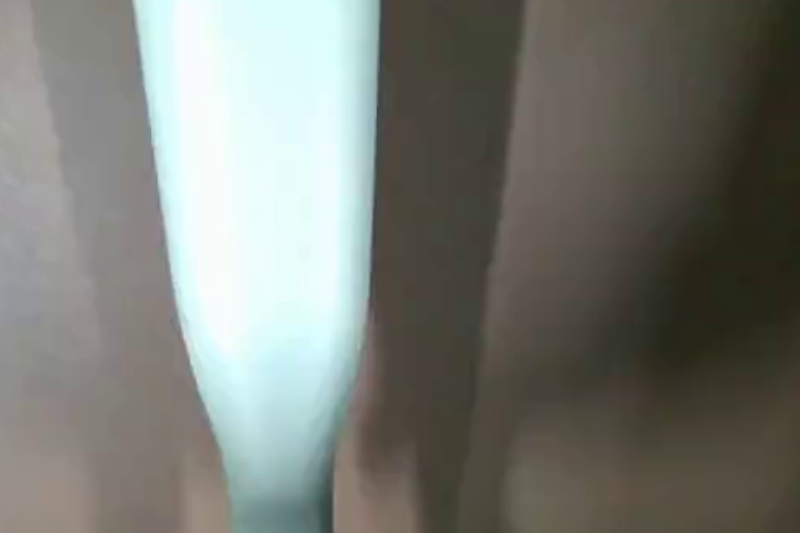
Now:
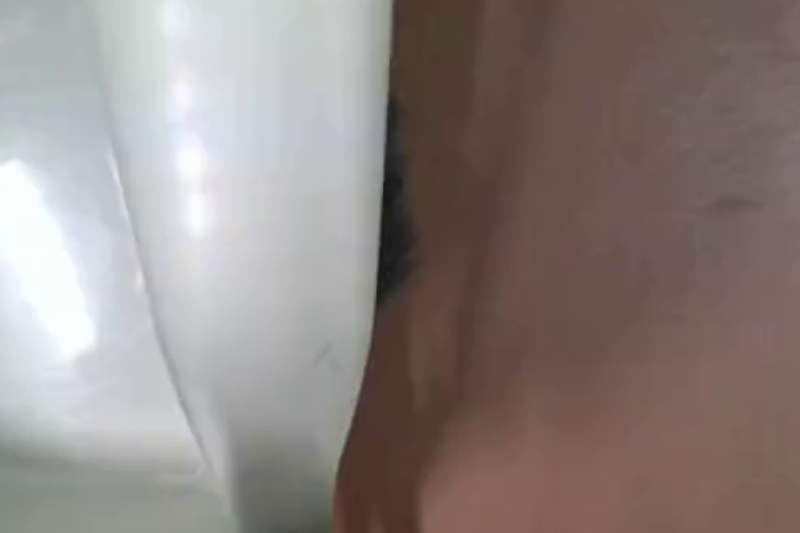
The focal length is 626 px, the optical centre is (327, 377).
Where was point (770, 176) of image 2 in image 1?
out of view
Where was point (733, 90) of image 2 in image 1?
out of view
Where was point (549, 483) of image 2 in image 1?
out of view
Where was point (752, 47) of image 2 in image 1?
out of view
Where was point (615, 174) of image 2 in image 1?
out of view
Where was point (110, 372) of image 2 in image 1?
out of view
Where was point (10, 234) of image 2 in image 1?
out of view
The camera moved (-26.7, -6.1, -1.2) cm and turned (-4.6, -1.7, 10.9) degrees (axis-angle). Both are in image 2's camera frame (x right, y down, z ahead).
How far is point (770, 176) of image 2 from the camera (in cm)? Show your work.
In image 1: out of view, so can't triangulate
Depth by eye ≈ 14.2 cm
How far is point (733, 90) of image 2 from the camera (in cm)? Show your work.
In image 1: out of view, so can't triangulate
Depth by eye ≈ 13.2 cm
